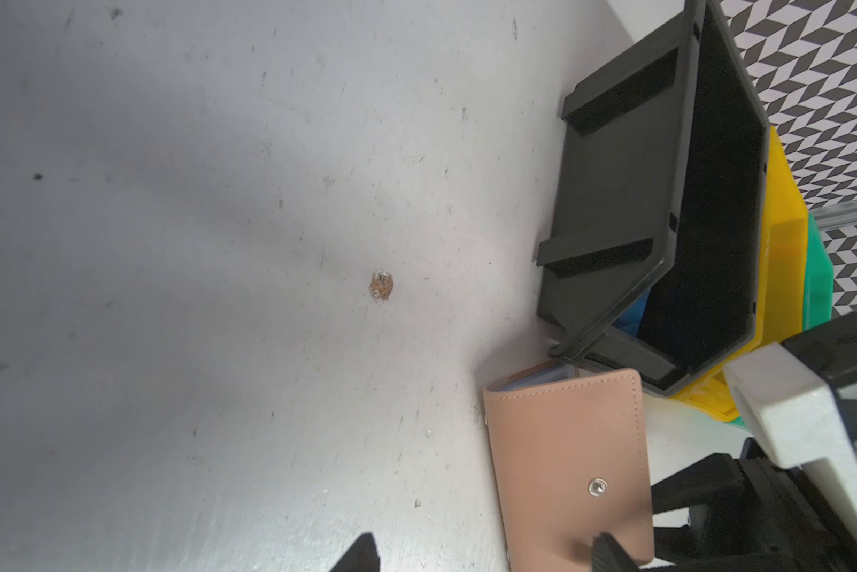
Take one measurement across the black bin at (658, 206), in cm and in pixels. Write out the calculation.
True span: about 13.7 cm
Edges: (558, 186), (762, 200)
Span in pixels = sqrt((762 - 558)^2 + (200 - 186)^2) = 204 px
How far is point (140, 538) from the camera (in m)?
0.11
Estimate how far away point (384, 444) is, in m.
0.16
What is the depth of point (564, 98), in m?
0.23
